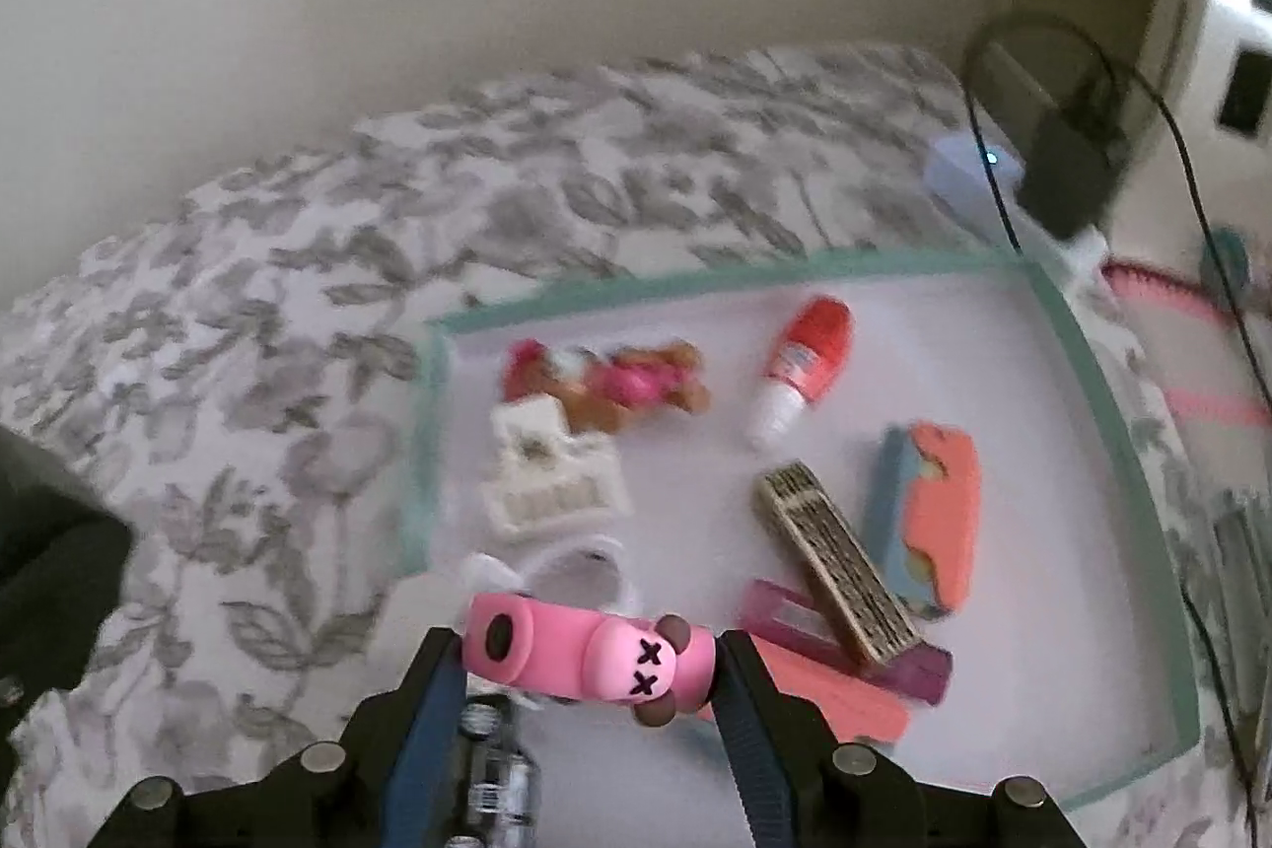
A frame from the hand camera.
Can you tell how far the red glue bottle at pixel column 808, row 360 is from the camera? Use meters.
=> 0.227 meters.
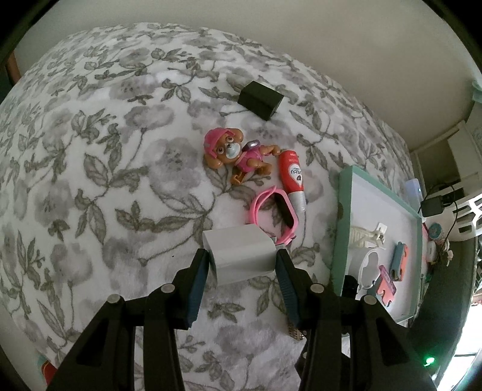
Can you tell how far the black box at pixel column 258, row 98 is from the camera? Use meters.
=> 0.213 meters.
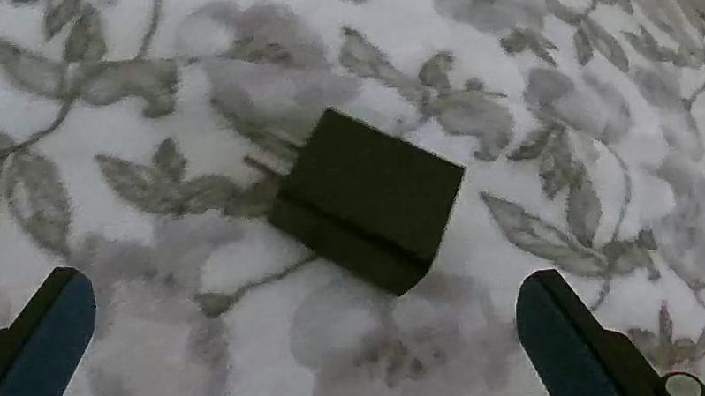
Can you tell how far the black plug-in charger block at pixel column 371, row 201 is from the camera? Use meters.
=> 0.163 meters.
